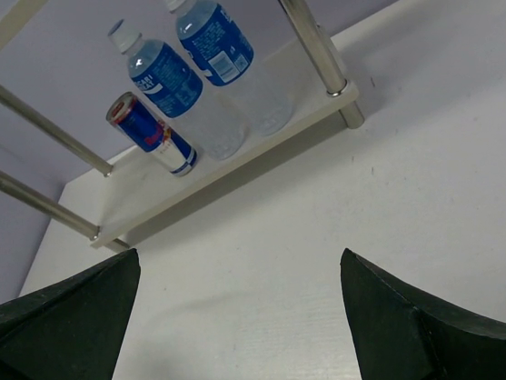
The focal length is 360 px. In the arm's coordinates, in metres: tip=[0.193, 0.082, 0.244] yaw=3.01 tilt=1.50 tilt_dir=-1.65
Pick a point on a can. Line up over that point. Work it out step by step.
Can: at (129, 115)
Going straight down, the gripper lands at: (401, 368)
Error right in the picture ≈ -0.229 m
Error up in the picture ≈ 0.304 m
Picture right, in the arm's axes = (cos(yaw), sin(yaw)) = (cos(3.01), sin(3.01)) = (-0.991, 0.131)
Picture up, in the arm's axes = (-sin(yaw), cos(yaw)) = (-0.131, -0.991)
Move = error right × picture right + error up × picture up = -0.229 × (-0.991, 0.131) + 0.304 × (-0.131, -0.991) = (0.187, -0.331) m
Target = tip + move = (0.193, 0.082) + (0.187, -0.331) = (0.380, -0.249) m
Distance to move = √(0.187² + (-0.331)²) = 0.380 m
Lined up to begin with (within 0.02 m)? 0.380 ≥ 0.02, so no
